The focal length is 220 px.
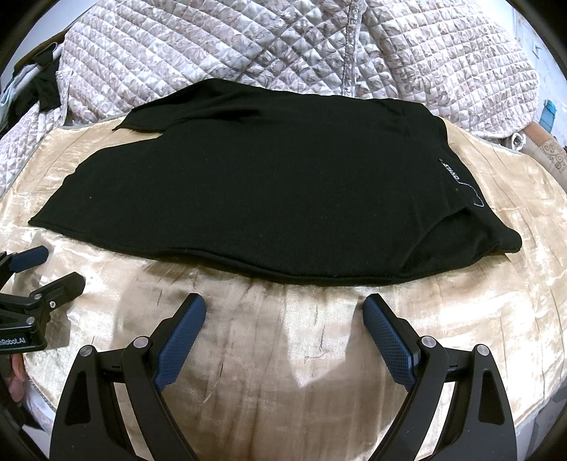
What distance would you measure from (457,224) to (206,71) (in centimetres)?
46.2

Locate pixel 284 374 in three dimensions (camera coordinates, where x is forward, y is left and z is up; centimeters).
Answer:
(8.9, -0.1, -6.5)

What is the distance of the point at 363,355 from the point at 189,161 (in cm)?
20.9

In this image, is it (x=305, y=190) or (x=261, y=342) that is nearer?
(x=261, y=342)

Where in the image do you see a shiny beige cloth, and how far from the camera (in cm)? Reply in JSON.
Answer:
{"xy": [283, 336], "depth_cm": 10.1}

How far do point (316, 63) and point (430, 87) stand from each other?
9.96 inches

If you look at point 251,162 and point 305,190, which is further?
point 251,162

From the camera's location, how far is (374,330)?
0.299ft

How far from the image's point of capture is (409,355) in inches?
2.40

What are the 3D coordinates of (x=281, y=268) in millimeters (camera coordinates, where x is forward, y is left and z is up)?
(115, 0, -16)

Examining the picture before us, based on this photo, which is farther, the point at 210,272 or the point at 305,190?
the point at 305,190

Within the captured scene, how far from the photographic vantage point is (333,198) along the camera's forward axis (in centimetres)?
14.8

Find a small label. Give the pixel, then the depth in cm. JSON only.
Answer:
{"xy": [449, 169], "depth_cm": 17.9}

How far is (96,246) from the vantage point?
133 mm

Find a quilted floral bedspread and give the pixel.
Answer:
[283,46]

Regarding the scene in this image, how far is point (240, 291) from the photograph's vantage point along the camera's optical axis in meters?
0.12

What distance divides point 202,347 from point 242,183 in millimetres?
119

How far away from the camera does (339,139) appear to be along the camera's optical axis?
0.20 meters

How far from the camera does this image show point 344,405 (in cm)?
7.8

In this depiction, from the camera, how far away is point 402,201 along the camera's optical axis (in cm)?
14.2
